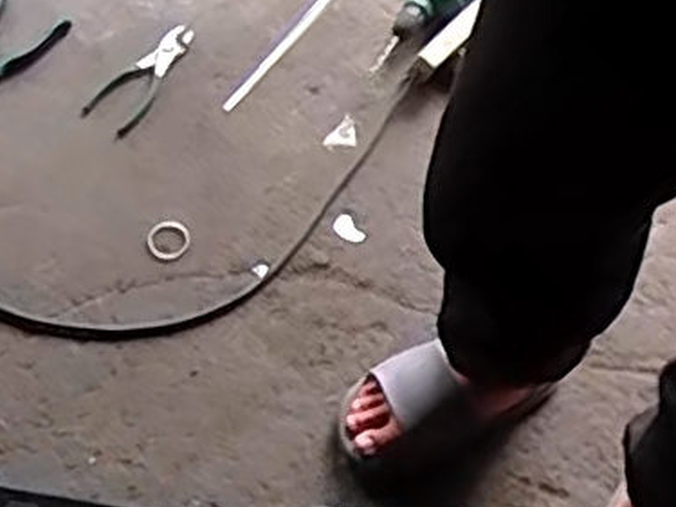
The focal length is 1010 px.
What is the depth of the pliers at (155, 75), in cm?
138.7
